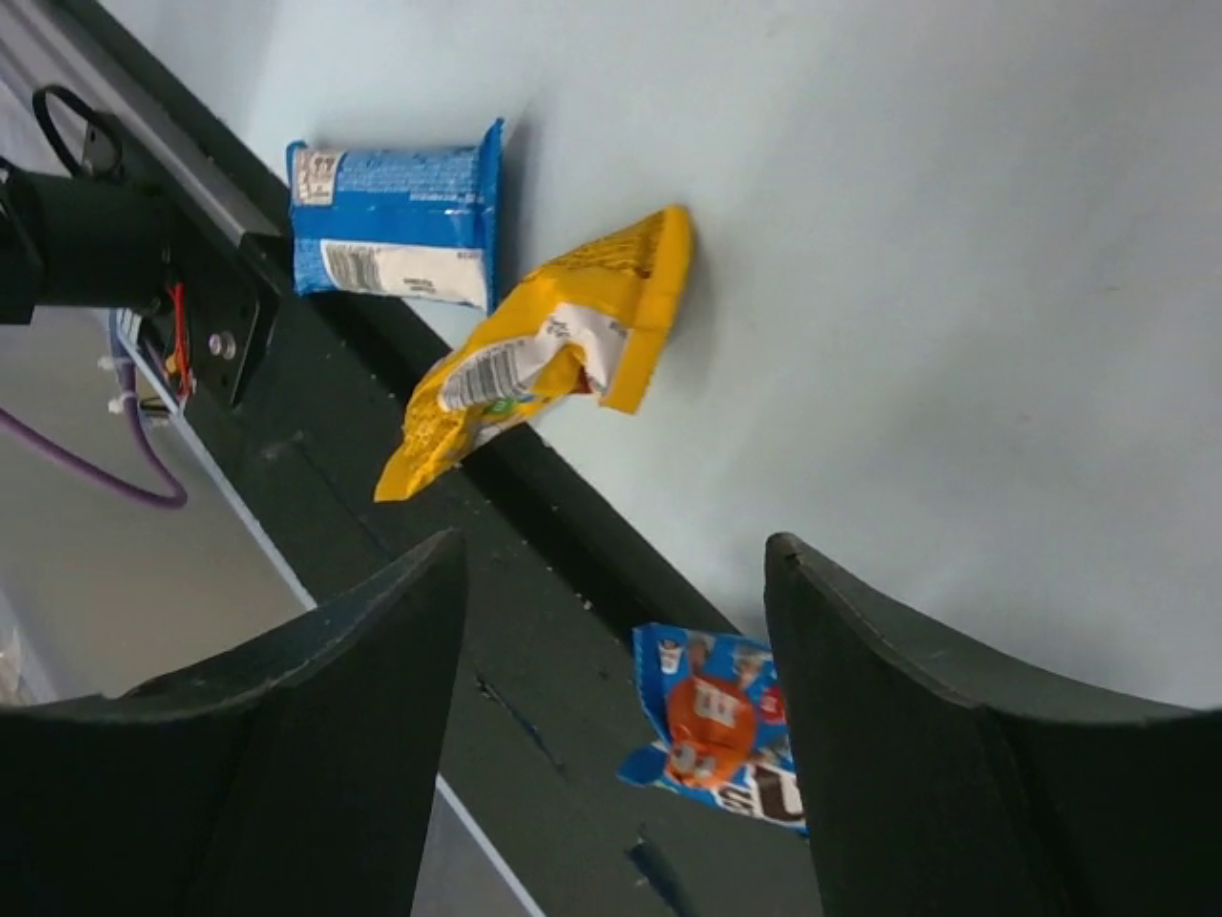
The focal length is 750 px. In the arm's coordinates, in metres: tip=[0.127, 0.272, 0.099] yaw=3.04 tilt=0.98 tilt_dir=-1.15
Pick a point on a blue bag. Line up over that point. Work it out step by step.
Blue bag: at (388, 220)
Going straight down, the gripper lands at: (787, 501)
Offset right in the picture ≈ -0.143 m
Offset up in the picture ≈ 0.095 m
Picture right, in the arm's axes = (cos(yaw), sin(yaw)) = (cos(3.04), sin(3.04)) = (-0.995, 0.101)
Picture up, in the arm's axes = (-sin(yaw), cos(yaw)) = (-0.101, -0.995)
Move = offset right × picture right + offset up × picture up = -0.143 × (-0.995, 0.101) + 0.095 × (-0.101, -0.995) = (0.133, -0.109) m
Goal = tip + move = (0.127, 0.272) + (0.133, -0.109) = (0.260, 0.163) m
Distance to move = √(0.133² + (-0.109)²) = 0.172 m
Lined up before the move (within 0.02 m)? 0.172 ≥ 0.02, so no
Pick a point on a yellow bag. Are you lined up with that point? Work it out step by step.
Yellow bag: at (587, 319)
Going straight down, the gripper lands at: (787, 501)
Offset right in the picture ≈ -0.043 m
Offset up in the picture ≈ 0.052 m
Picture right, in the arm's axes = (cos(yaw), sin(yaw)) = (cos(3.04), sin(3.04)) = (-0.995, 0.101)
Picture up, in the arm's axes = (-sin(yaw), cos(yaw)) = (-0.101, -0.995)
Move = offset right × picture right + offset up × picture up = -0.043 × (-0.995, 0.101) + 0.052 × (-0.101, -0.995) = (0.038, -0.056) m
Goal = tip + move = (0.127, 0.272) + (0.038, -0.056) = (0.165, 0.216) m
Distance to move = √(0.038² + (-0.056)²) = 0.068 m
Lined up (within 0.02 m)? 0.068 ≥ 0.02, so no
